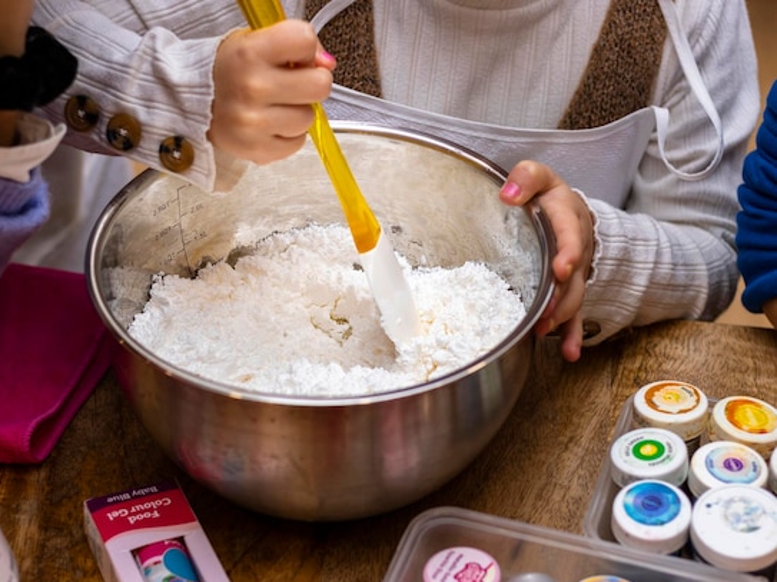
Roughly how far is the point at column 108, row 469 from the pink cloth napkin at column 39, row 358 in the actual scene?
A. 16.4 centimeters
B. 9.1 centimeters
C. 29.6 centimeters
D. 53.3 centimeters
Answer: B.
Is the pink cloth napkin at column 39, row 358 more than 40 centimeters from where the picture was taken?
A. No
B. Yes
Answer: B.
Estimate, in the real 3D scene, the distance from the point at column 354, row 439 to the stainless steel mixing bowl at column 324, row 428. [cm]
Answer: 1.7 centimeters.
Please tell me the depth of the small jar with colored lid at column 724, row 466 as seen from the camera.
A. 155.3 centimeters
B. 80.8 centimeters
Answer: B.
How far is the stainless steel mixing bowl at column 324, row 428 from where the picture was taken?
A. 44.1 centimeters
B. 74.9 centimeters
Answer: B.
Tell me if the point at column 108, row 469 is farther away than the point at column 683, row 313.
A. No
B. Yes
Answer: A.
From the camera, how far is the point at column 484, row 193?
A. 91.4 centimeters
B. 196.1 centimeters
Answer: A.
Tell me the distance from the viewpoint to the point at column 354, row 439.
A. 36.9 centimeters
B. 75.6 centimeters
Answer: B.
